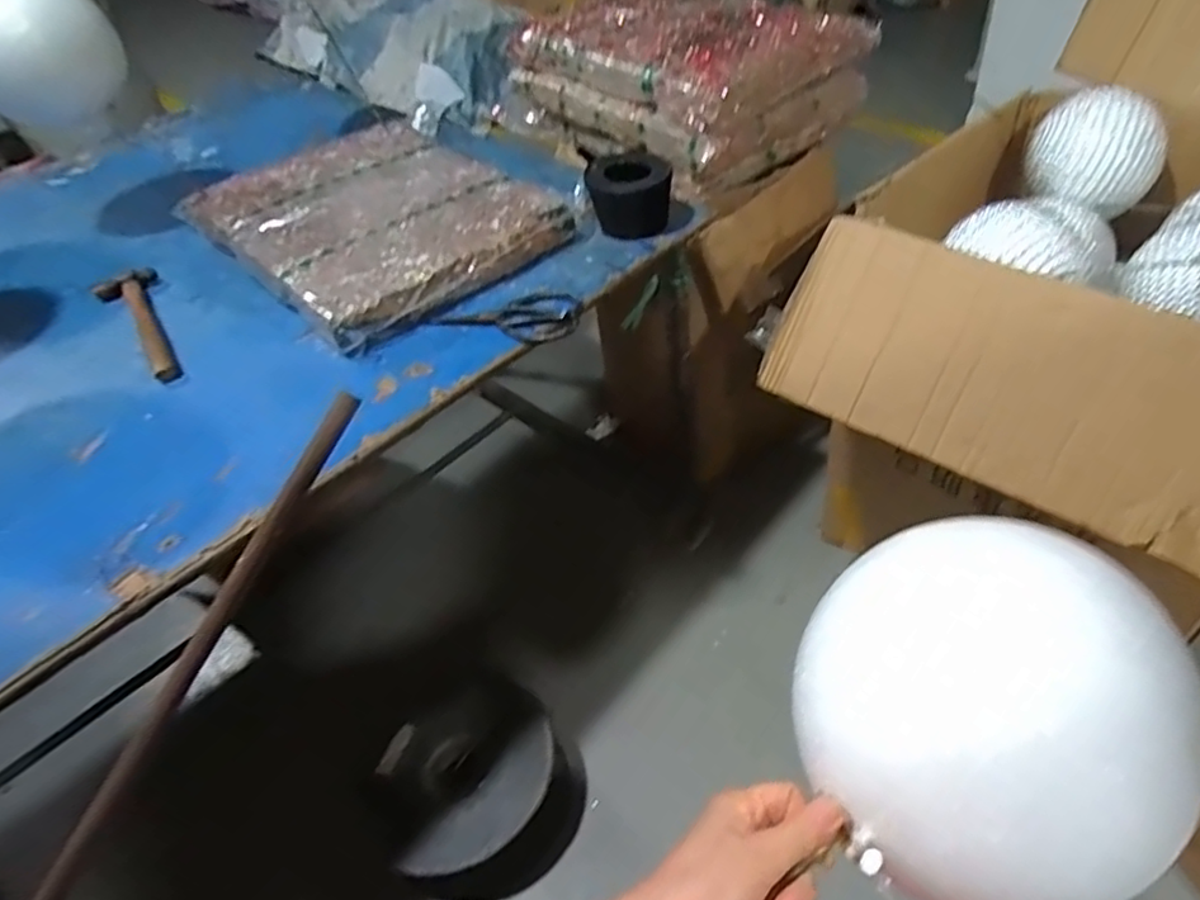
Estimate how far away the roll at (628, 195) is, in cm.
99.6
